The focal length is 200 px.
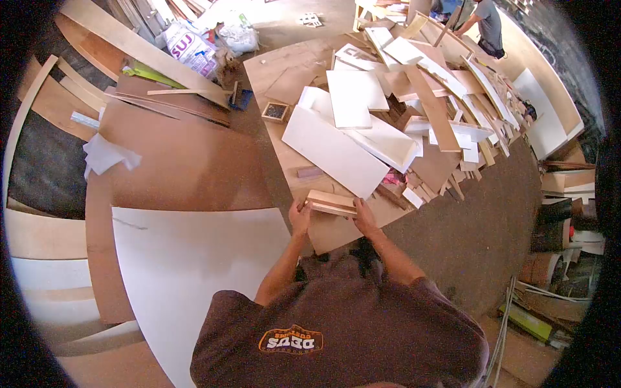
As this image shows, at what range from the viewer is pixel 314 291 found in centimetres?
39.9

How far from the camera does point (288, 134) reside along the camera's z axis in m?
0.823

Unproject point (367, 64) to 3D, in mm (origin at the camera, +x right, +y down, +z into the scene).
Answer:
(306, -630, 853)

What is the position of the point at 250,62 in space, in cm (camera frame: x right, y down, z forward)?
(-35.8, -76.6, 100.9)

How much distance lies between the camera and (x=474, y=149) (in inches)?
26.20

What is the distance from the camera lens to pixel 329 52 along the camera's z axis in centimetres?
101.3

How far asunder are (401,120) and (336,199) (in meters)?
0.507

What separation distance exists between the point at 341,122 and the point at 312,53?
2.102 ft

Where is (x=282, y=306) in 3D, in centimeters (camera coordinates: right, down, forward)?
(-5.6, 25.7, 36.8)

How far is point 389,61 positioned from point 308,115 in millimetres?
538

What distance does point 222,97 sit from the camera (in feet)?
5.894

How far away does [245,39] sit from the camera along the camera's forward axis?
6.069 ft

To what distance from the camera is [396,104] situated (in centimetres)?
81.5

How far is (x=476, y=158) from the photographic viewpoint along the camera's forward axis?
664 millimetres

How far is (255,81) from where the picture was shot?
3.216 ft

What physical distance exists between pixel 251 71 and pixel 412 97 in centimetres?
88.6
